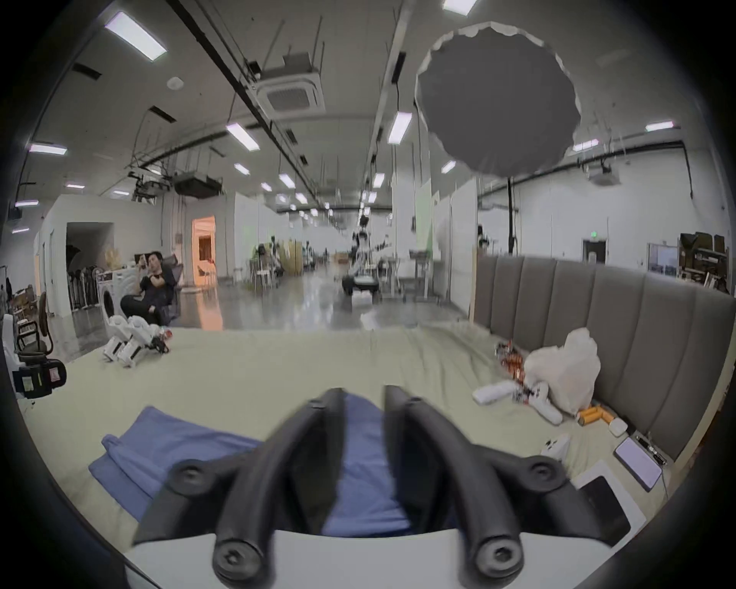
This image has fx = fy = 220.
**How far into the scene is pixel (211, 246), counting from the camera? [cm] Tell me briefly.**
Measured from the camera, pixel (211, 246) is 575.6 centimetres away.

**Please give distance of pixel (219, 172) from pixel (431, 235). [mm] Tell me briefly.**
As the crow flies, pixel (219, 172) to pixel (431, 235) is 6883 millimetres.

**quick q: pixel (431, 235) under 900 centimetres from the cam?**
Yes

